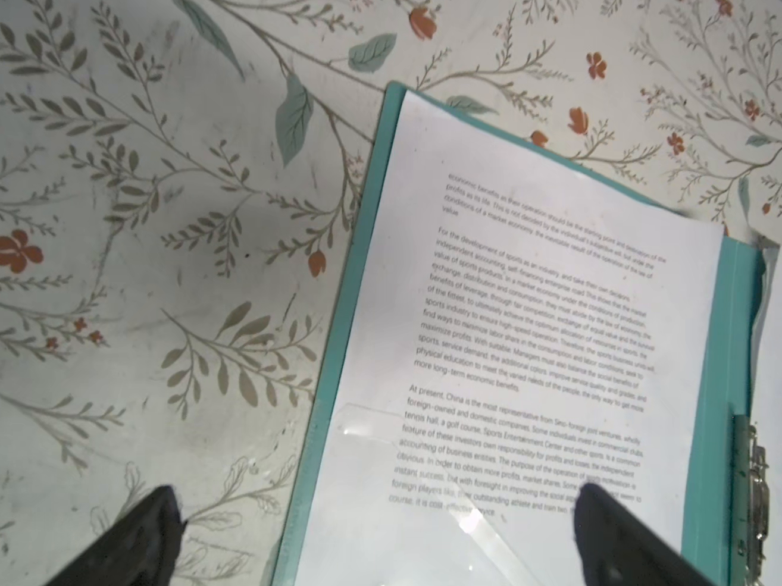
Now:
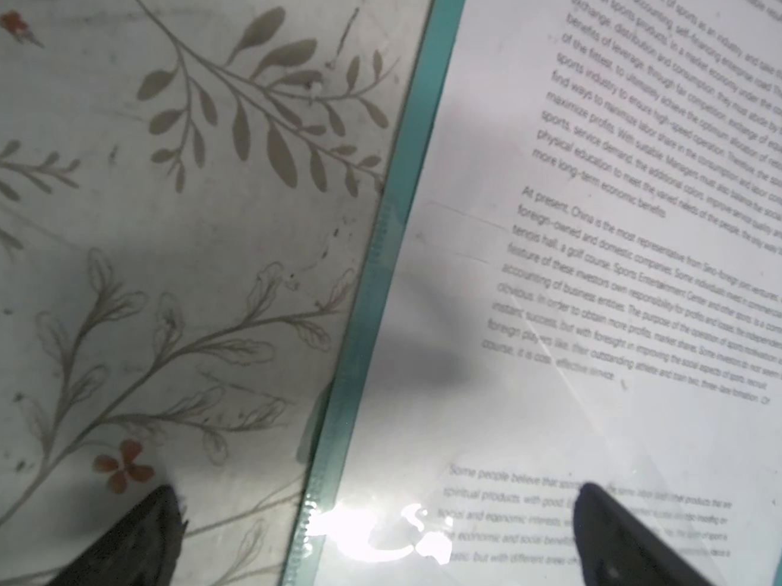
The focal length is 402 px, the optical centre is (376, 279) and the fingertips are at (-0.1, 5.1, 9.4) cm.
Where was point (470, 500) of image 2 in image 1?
out of view
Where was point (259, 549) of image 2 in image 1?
out of view
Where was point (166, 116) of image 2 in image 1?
[178, 375]
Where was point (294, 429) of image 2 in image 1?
[255, 575]
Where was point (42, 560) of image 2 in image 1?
out of view
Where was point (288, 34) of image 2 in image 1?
[252, 315]
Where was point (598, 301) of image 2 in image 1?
[474, 457]
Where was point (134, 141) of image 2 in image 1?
[158, 393]
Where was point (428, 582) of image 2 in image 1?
out of view
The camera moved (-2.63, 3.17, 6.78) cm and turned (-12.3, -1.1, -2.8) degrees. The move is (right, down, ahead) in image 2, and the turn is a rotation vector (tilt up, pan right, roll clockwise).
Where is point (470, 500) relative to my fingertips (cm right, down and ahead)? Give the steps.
In image 1: out of view, so can't triangulate
Depth by eye ≈ 12.5 cm
Right of the camera ≈ 2.9 cm
Down from the camera ≈ 6.5 cm
From the fingertips = (right, down, depth) - fingertips = (2.9, 6.5, 12.5) - (-0.1, 5.1, 9.4) = (3.0, 1.4, 3.1) cm
Between the fingers? no
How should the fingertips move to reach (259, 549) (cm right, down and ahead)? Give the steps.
In image 1: out of view, so can't triangulate
Depth by eye ≈ 10.6 cm
Right of the camera ≈ -3.1 cm
Down from the camera ≈ 6.7 cm
From the fingertips = (right, down, depth) - fingertips = (-3.1, 6.7, 10.6) - (-0.1, 5.1, 9.4) = (-3.0, 1.6, 1.2) cm
Between the fingers? no
